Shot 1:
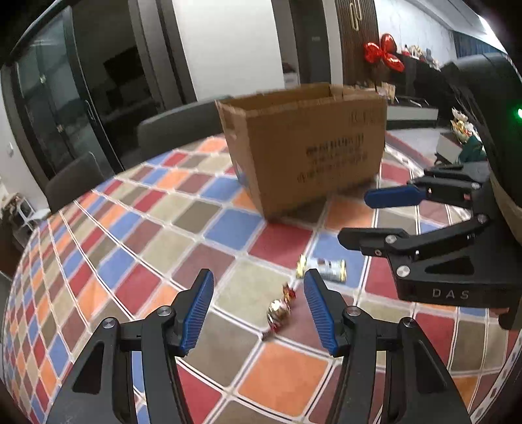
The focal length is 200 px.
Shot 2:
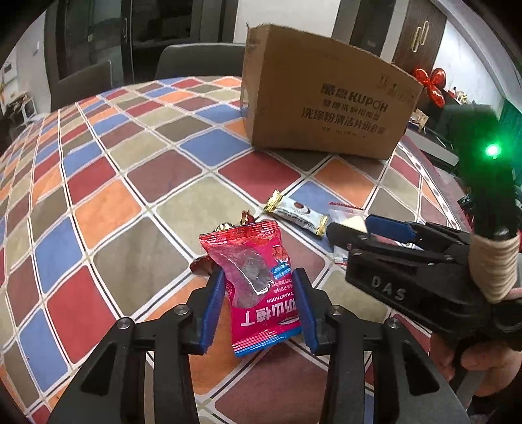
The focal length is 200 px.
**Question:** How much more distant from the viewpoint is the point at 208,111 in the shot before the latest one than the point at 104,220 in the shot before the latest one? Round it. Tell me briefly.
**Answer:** My estimate is 20 cm.

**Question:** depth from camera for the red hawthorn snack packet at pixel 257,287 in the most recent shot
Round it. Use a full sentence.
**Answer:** The camera is 11 cm from the red hawthorn snack packet at pixel 257,287 in the most recent shot.

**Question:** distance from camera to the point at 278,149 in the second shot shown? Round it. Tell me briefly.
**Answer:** Its depth is about 24 cm.

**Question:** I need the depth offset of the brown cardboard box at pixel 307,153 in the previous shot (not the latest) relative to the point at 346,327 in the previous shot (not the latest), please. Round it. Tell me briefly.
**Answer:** Roughly 16 cm farther from the camera.

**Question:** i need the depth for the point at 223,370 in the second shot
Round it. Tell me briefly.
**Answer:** Maybe 10 cm.

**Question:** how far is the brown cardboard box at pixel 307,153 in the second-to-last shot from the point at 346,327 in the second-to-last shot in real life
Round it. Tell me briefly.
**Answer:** That's roughly 20 cm.

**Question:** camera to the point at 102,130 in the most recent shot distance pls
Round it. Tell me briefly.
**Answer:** 25 cm or so.

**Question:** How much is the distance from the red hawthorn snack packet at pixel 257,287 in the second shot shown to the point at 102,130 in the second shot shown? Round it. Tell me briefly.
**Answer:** About 37 cm, straight-line.

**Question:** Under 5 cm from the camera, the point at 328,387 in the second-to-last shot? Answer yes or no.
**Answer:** No.

